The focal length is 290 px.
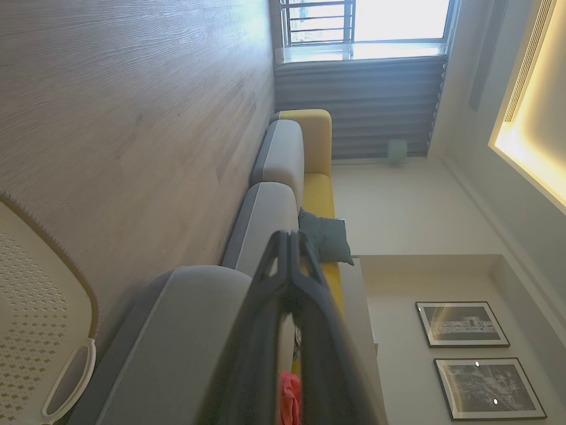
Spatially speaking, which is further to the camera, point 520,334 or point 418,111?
point 418,111

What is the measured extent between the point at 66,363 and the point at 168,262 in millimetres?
564

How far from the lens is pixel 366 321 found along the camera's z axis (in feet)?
6.369

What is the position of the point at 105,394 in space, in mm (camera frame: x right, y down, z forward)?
(-323, 329, 532)

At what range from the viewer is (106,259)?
0.692 metres

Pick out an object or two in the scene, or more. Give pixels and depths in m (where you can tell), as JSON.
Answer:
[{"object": "clothing", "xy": [289, 398]}, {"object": "basket", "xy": [10, 307], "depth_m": 0.439}]

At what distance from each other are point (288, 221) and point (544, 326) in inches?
79.83

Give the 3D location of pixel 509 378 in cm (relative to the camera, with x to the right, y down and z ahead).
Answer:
(156.4, 115.2, 189.4)

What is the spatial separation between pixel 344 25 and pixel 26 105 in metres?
3.417

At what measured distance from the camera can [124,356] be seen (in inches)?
23.31

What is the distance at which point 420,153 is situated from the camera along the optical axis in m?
3.704

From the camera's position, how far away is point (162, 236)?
944 mm

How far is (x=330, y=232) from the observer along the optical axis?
6.947 ft

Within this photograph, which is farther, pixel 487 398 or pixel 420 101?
pixel 420 101

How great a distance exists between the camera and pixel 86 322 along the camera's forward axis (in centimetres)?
45.5

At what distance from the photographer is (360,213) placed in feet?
9.707

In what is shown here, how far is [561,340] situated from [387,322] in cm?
115.3

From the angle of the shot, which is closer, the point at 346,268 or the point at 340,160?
the point at 346,268
